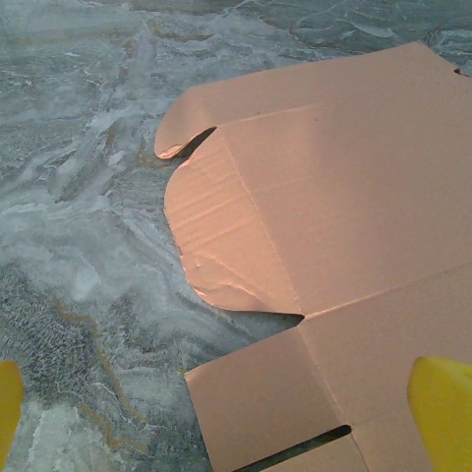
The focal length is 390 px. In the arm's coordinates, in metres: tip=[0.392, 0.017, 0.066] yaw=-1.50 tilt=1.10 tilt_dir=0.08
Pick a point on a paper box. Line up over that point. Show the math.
Paper box: pixel (345, 199)
Where the gripper would land: (214, 423)
Gap right in the picture: about 0.058 m
Gap up in the picture: about 0.087 m
Picture right, in the arm's axes = (cos(yaw), sin(yaw)) = (cos(-1.50), sin(-1.50)) = (0.071, -0.997)
Picture up, in the arm's axes = (-sin(yaw), cos(yaw)) = (0.997, 0.071)
Move = gap right * picture right + gap up * picture up = 0.058 * (0.071, -0.997) + 0.087 * (0.997, 0.071) = (0.091, -0.052) m
Goal = tip + move = (0.392, 0.017) + (0.091, -0.052) = (0.483, -0.035) m
Distance to move = sqrt(0.091^2 + (-0.052)^2) = 0.105 m
Lined up to begin with (within 0.02 m)? 0.105 >= 0.02, so no
